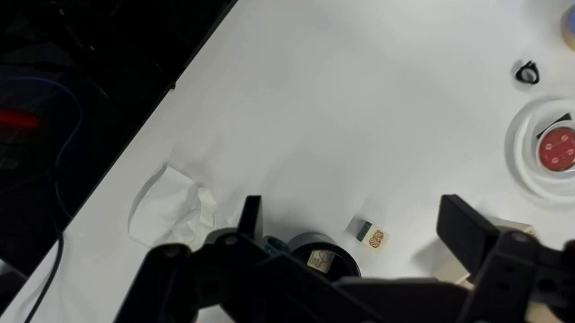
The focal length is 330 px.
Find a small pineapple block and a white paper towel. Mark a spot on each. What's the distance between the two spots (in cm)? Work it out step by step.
Small pineapple block: pixel (372, 236), depth: about 46.8 cm
White paper towel: pixel (172, 218), depth: about 46.6 cm
Offset in the image plane: about 28.4 cm
Depth offset = 46.8 - 46.6 = 0.2 cm
Straight-line distance = sqrt(offset in the image plane^2 + depth offset^2) = sqrt(28.4^2 + 0.2^2) = 28.4 cm
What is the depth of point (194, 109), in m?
0.481
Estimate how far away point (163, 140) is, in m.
0.479
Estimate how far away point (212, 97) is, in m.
0.482
